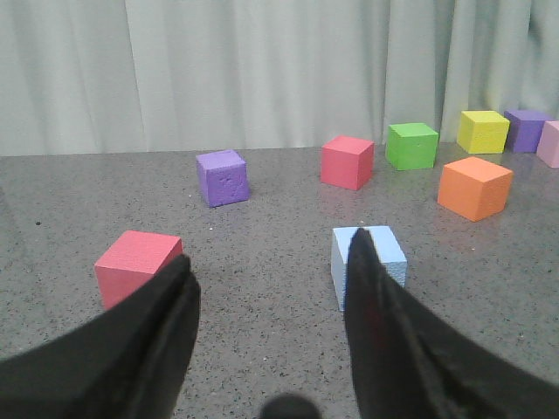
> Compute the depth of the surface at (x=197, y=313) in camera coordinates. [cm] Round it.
12cm
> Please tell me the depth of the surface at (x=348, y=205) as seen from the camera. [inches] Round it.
24in
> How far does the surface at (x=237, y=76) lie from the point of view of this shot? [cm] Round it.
75cm
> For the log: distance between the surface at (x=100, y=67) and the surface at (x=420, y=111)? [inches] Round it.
22in
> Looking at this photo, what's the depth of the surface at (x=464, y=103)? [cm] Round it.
78cm
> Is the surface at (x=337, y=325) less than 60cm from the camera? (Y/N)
Y
